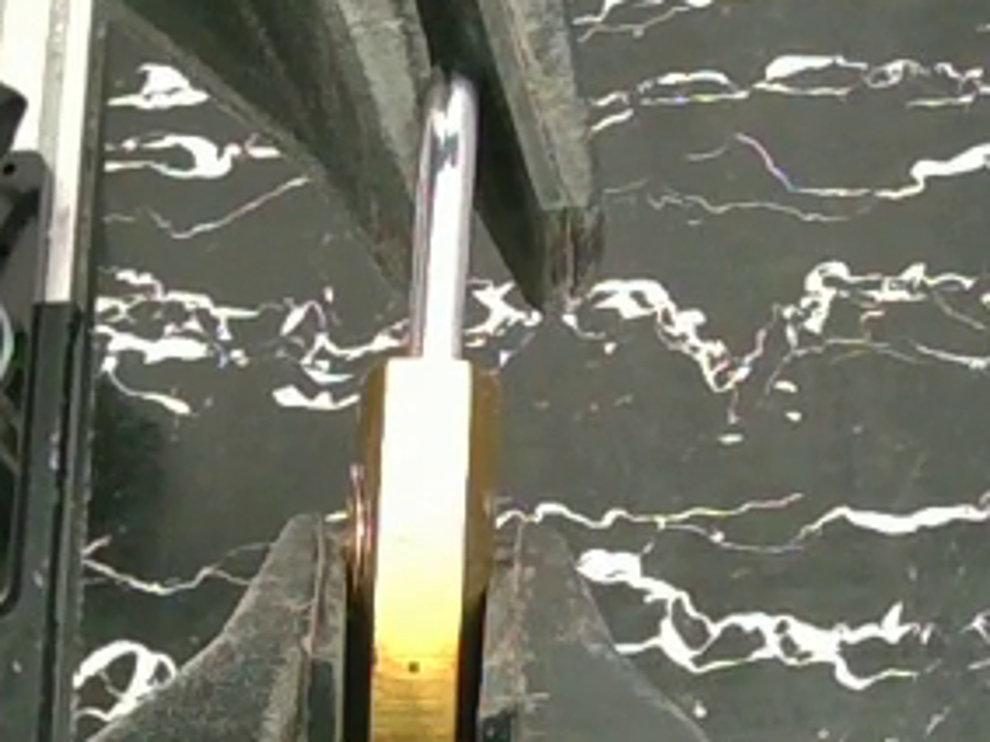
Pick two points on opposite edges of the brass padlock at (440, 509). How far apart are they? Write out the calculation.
True span ≈ 1.1 cm
Edge pixels: (353, 502), (489, 513)
Span in the image = √((489 - 353)² + (513 - 502)²) = 136 px
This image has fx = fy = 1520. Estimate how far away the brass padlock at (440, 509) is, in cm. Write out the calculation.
Depth = focal length · true span / span in the image = 1520 · 1.1 / 136 = 12.3 cm
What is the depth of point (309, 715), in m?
0.098
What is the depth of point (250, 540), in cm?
53.2
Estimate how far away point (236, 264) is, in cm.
58.8
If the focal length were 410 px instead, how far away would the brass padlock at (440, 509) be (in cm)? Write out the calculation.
Depth = focal length · true span / span in the image = 410 · 1.1 / 136 = 3.3 cm
